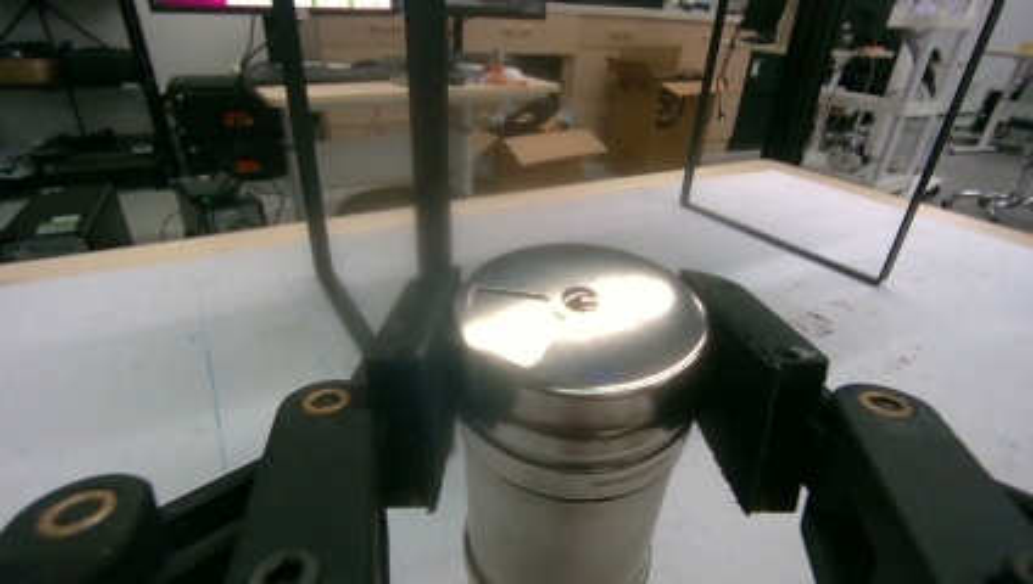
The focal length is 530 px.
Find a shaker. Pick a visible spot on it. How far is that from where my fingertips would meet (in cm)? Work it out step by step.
Where the fingertips would meet: at (562, 328), depth ≈ 11.4 cm
Shaker: at (573, 402), depth ≈ 6.2 cm
Ahead = object depth − fingertip depth = 6.2 − 11.4 = -5.2 cm
Right of the fingertips ≈ -0.3 cm
Down from the fingertips ≈ 0.5 cm
Distance = √(ahead² + right² + down²) = √((-5.2)² + (-0.3)² + 0.5²) = 5.2 cm
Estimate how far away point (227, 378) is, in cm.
26.8
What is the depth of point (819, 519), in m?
0.067
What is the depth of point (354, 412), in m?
0.067
